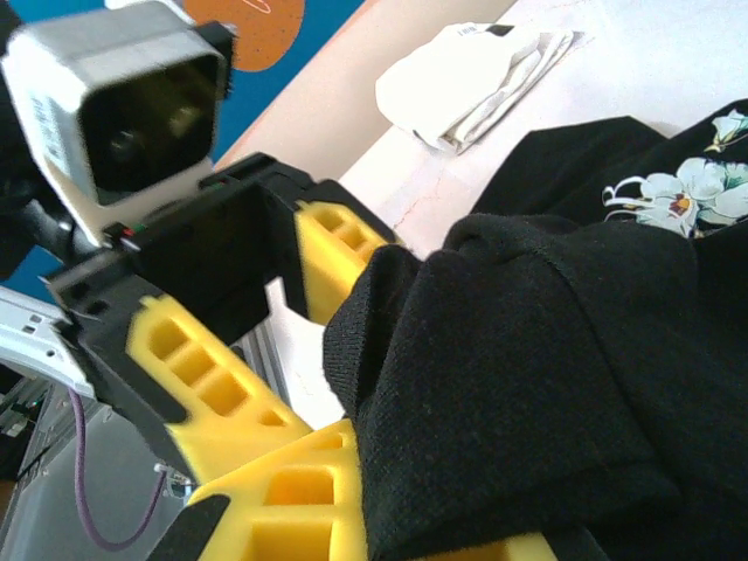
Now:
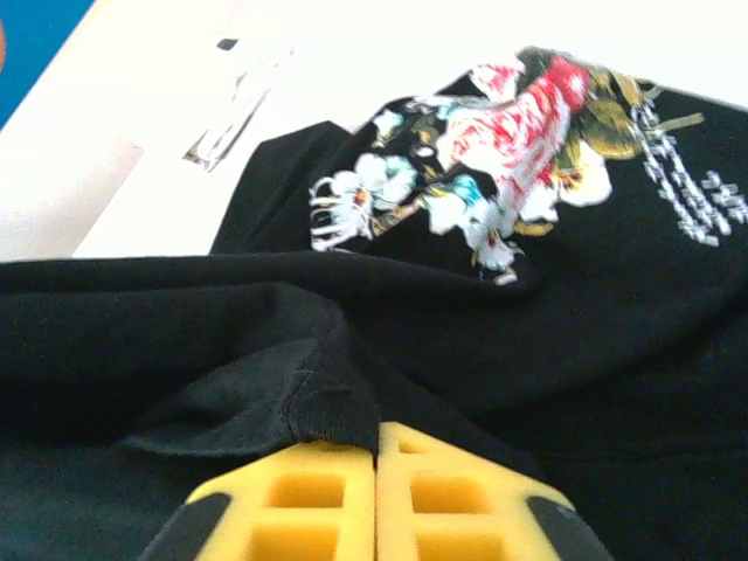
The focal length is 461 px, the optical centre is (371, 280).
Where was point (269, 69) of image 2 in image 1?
[545, 58]
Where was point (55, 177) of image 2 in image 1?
[309, 140]
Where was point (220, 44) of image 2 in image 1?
[491, 30]
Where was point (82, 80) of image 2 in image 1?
[351, 55]
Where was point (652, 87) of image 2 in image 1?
out of view
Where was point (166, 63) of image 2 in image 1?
[431, 45]
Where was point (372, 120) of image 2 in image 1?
[709, 121]
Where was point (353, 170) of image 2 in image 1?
[674, 173]
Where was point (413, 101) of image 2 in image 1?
out of view
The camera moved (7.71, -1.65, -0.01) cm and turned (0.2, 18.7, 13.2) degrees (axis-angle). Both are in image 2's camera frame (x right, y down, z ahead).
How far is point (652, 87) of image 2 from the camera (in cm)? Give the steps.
Match in image 1: out of view, so can't triangulate
Depth ≈ 26.6 cm
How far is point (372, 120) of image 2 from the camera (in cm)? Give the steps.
Match in image 1: (709, 121)
Lens distortion: small
With the camera's turn undone = (709, 121) rotated by (-0.2, -18.7, -13.2) degrees = (482, 99)
Shift in x = 482 - 372 = 110 px
Pixels from centre = 482 - 371 = 111 px
Depth = (focal length · move right - pixels from centre · move ahead) / shift = (461 · 7.71 - 111 · (-0.01)) / 110 = (3554.31 - (-1.11)) / 110 = 3555.42 / 110 = 32.3 cm
